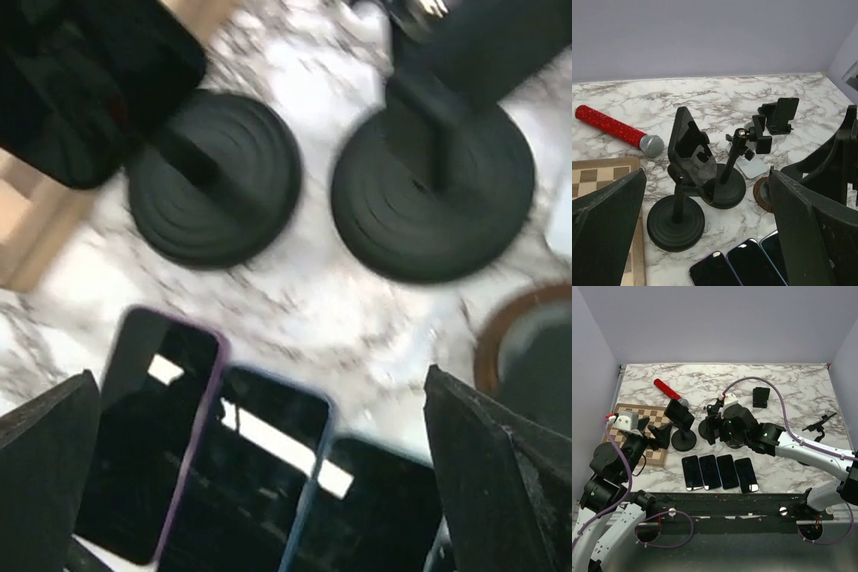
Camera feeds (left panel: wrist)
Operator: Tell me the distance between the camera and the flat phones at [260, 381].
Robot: 34 centimeters
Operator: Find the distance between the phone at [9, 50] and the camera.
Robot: 18 centimeters
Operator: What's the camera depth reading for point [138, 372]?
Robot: 36 centimeters
